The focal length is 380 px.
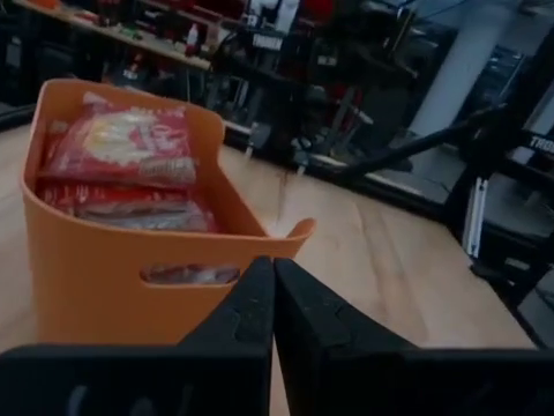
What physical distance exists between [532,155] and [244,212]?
0.633 meters

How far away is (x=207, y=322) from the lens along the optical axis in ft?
0.215

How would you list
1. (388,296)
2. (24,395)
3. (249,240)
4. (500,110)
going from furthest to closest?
(500,110) > (388,296) > (249,240) > (24,395)

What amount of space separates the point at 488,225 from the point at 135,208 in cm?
77.6

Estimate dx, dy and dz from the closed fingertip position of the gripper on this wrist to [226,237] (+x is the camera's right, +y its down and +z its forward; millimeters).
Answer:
(-28, -4, 93)

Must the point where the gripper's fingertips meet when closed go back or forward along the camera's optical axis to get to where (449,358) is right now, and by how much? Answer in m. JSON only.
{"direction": "back", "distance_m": 0.074}

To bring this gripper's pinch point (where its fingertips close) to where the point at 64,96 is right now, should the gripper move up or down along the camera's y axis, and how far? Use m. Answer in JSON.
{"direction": "up", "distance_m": 0.130}

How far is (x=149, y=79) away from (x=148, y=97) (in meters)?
3.109

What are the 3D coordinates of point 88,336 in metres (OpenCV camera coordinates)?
(-0.114, 0.078, 0.214)

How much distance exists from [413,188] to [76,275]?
2.638 feet

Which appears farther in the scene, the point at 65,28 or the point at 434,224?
the point at 65,28

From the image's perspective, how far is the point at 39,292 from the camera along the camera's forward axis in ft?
0.660

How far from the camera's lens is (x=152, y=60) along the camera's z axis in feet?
10.393

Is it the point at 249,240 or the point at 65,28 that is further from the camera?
the point at 65,28

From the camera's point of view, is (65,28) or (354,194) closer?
(354,194)

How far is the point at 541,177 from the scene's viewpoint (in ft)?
2.412

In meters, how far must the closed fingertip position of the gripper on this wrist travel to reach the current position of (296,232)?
0.157

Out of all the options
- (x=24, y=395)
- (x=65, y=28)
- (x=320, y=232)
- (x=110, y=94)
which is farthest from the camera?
(x=65, y=28)

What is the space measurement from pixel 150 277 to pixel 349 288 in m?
0.287

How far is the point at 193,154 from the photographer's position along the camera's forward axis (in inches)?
16.98

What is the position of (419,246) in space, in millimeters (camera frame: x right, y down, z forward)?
(235, 65, 645)

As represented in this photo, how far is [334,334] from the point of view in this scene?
0.063 metres

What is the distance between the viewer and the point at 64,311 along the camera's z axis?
0.201 metres

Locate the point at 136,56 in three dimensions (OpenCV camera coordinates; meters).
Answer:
(-1.206, -1.304, 3.110)

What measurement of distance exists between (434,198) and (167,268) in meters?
0.768

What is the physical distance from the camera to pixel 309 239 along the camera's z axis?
0.522m

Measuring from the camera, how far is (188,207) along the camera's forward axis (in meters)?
0.264
